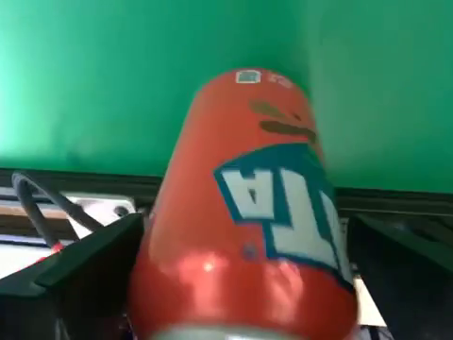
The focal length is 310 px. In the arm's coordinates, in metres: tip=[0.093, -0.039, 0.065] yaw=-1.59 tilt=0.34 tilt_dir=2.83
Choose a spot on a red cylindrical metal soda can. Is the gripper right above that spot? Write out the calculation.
Red cylindrical metal soda can: pixel (241, 275)
Where the gripper would land: (251, 123)
Error right in the image ~ -0.002 m
Error up in the image ~ 0.029 m (measured parallel to the ground, though from here the point appears below the landing spot)
Image right, in the arm's axes = (cos(yaw), sin(yaw)) = (cos(-1.59), sin(-1.59)) = (-0.019, -1.000)
Image up, in the arm's axes = (-sin(yaw), cos(yaw)) = (1.000, -0.019)
Move = error right * image right + error up * image up = -0.002 * (-0.019, -1.000) + 0.029 * (1.000, -0.019) = (0.029, 0.001) m
Goal = tip + move = (0.093, -0.039) + (0.029, 0.001) = (0.122, -0.038) m
Distance to move = sqrt(0.029**2 + 0.001**2) = 0.029 m
Lined up (within 0.02 m)? 0.029 >= 0.02, so no
